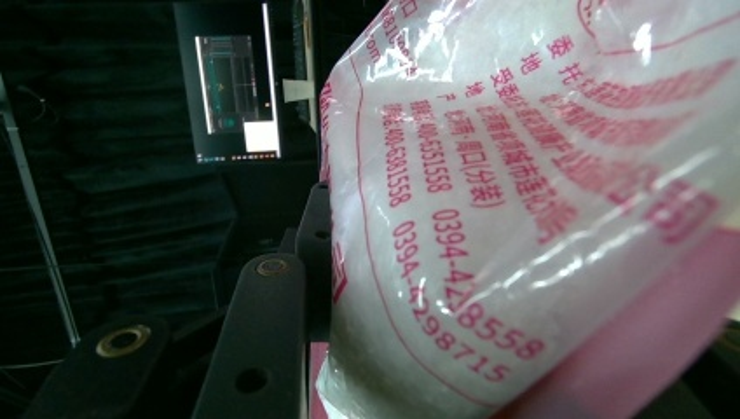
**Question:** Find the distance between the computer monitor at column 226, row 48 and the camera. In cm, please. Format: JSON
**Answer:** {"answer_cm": 184.5}

